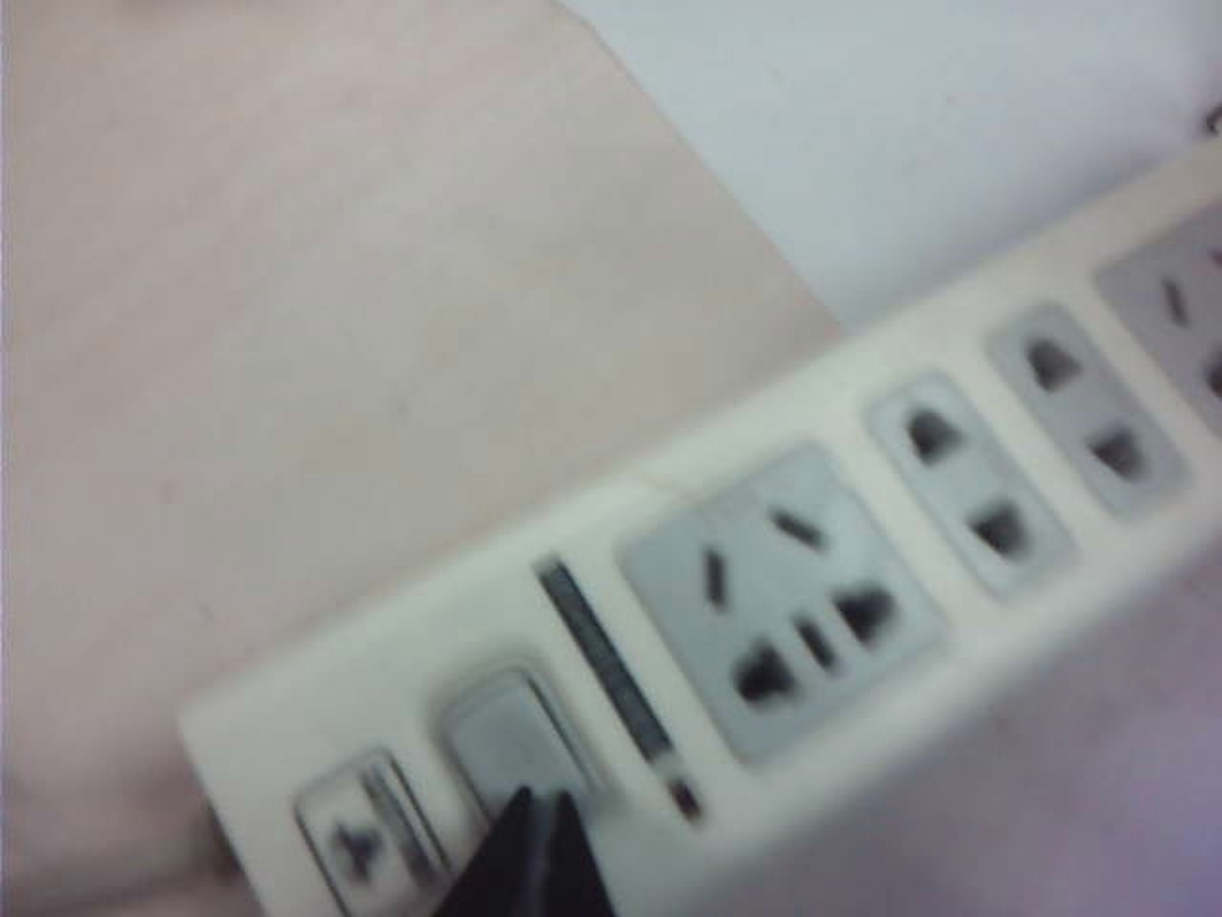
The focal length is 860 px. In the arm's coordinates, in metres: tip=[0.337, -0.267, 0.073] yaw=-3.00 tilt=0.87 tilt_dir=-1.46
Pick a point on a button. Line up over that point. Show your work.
Button: pixel (510, 738)
Going straight down, the gripper lands at: (543, 807)
Gap right in the picture ≈ -0.004 m
Gap up in the picture ≈ 0.008 m
Picture right, in the arm's axes = (cos(yaw), sin(yaw)) = (cos(-3.00), sin(-3.00)) = (-0.990, -0.141)
Picture up, in the arm's axes = (-sin(yaw), cos(yaw)) = (0.141, -0.990)
Move = gap right × picture right + gap up × picture up = -0.004 × (-0.990, -0.141) + 0.008 × (0.141, -0.990) = (0.005, -0.007) m
New position = tip + move = (0.337, -0.267) + (0.005, -0.007) = (0.342, -0.274) m
Length of the move = √(0.005² + (-0.007)²) = 0.009 m
Lined up already (within 0.02 m)? 0.009 < 0.02, so yes
